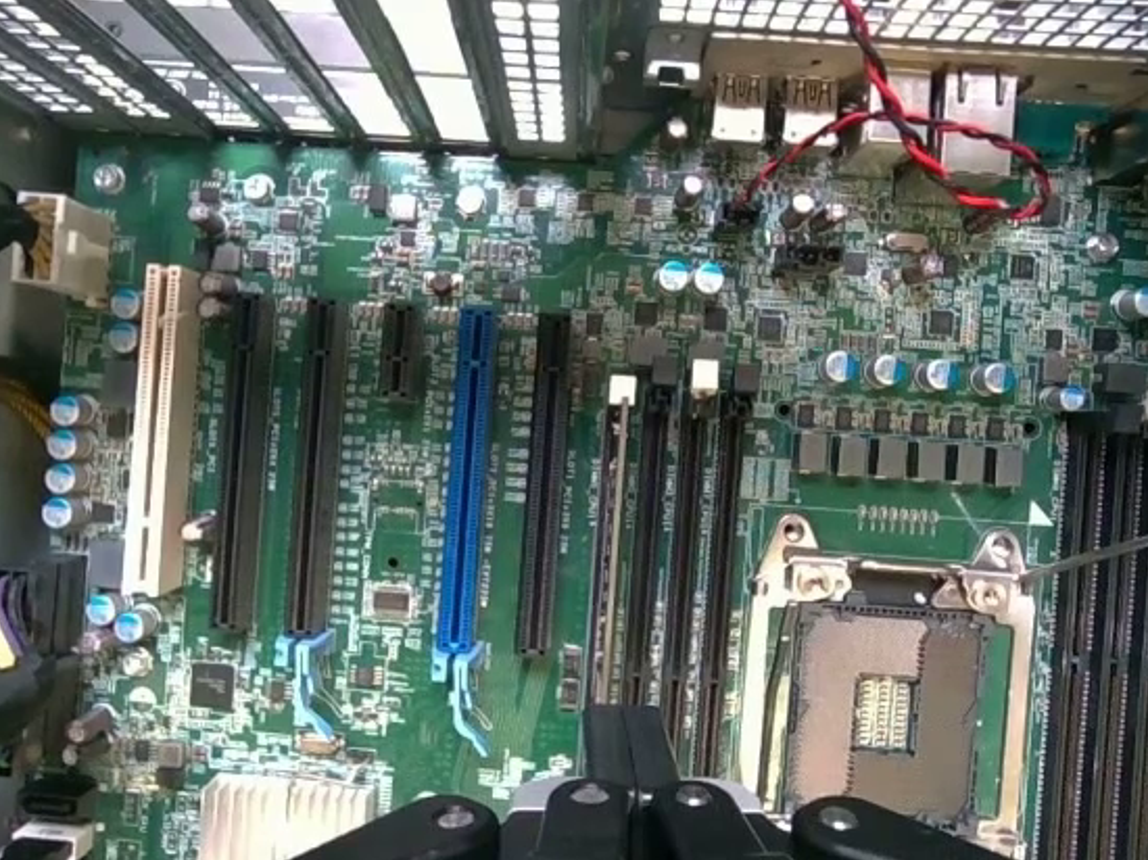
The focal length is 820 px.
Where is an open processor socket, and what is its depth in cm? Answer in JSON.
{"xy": [883, 696], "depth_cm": 22.1}
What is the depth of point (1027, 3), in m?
0.166
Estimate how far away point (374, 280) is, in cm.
22.5
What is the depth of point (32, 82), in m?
0.195
